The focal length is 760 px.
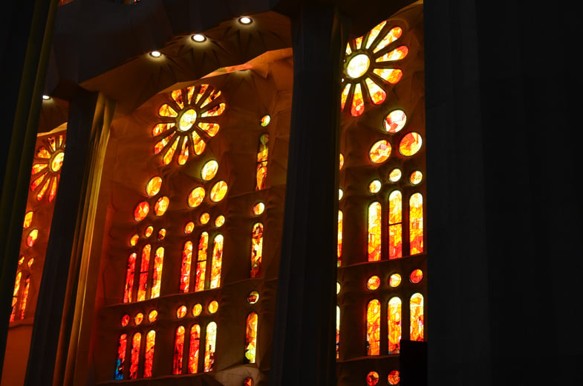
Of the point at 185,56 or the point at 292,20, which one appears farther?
the point at 185,56

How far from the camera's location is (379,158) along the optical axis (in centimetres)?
1636

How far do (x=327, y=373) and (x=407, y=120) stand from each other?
681 centimetres

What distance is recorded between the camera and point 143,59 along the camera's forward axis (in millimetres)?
16688

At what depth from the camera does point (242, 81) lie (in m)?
19.3

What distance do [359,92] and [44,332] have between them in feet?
28.0

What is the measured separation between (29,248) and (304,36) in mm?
12397

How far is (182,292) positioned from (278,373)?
8.50 m

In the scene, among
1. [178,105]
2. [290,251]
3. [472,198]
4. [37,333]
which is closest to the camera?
[472,198]

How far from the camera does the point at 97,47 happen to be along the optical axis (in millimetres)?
17016

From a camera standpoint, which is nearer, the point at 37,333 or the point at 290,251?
the point at 290,251

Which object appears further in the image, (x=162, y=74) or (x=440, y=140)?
(x=162, y=74)

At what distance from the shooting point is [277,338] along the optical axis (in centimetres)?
1127

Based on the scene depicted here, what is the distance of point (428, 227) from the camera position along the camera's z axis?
4043 mm

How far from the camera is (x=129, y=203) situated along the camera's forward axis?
20.8 meters

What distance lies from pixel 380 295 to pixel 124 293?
313 inches

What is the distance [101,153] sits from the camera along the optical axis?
1773 cm

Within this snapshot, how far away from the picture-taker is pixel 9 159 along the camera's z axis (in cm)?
440

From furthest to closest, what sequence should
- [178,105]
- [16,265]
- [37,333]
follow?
[178,105] > [37,333] > [16,265]

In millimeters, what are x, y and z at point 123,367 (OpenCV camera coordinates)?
(-4217, 4366, 19219)

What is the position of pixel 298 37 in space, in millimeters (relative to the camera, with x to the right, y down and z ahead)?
(130, -2709, 13352)

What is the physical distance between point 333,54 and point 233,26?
2722 millimetres

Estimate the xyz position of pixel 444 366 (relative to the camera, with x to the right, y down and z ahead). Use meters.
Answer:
(0.74, 0.84, 3.71)
